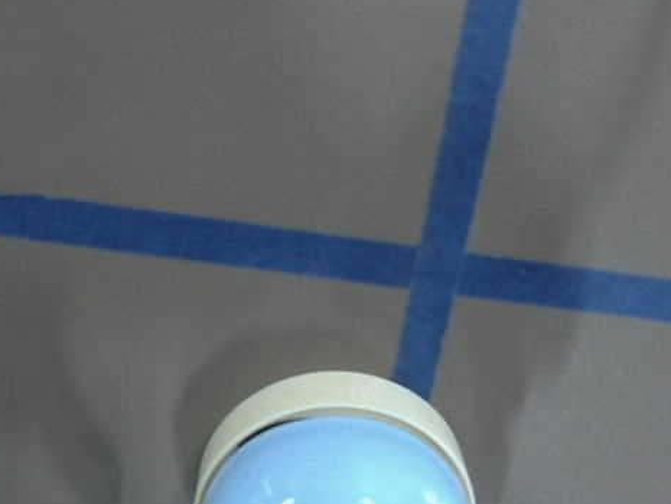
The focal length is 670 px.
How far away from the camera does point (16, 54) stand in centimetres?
12.8

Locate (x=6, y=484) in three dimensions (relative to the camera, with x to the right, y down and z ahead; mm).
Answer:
(-81, 57, 159)

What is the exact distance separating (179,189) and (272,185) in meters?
0.019

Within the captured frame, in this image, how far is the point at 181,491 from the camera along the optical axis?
0.162 meters

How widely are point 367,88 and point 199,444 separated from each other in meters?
0.091

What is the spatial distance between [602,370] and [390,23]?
0.300 feet

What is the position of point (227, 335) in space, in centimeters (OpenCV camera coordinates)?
(-2.4, 1.9, 14.9)

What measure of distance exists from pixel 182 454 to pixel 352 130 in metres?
0.087

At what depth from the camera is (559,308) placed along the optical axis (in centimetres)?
15.1

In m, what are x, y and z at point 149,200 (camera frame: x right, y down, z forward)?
(-0.039, -0.011, 0.138)

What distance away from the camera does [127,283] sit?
144 mm

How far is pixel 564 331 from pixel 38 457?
127 mm

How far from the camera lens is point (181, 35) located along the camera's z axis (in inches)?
5.06

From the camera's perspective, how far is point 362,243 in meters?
0.144

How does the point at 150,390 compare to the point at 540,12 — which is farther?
the point at 150,390

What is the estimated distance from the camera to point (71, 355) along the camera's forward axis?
149mm

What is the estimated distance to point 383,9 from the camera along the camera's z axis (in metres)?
0.129

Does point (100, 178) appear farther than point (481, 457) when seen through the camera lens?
No

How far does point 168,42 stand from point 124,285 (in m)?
0.052

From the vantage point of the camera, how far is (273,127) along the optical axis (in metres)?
0.135

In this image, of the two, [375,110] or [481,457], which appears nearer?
[375,110]
